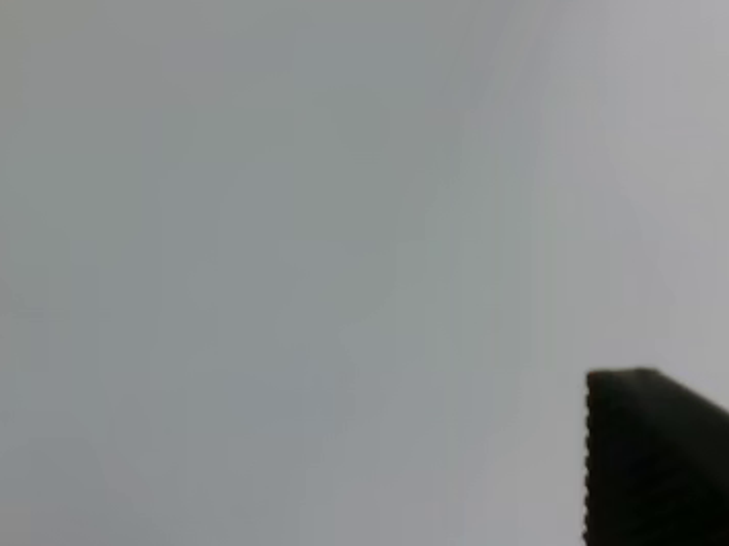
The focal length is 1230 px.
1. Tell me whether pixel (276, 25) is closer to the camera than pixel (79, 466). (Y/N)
N
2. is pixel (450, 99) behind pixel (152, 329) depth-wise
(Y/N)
Y
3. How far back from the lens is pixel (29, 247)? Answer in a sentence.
Relative to the camera, pixel (29, 247) sits at a depth of 14.8 in.
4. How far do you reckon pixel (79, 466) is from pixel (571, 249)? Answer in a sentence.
Taking depth into account, pixel (79, 466) and pixel (571, 249) are 6.3 in apart.
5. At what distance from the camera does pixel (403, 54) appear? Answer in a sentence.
Looking through the camera, pixel (403, 54) is about 16.9 in away.
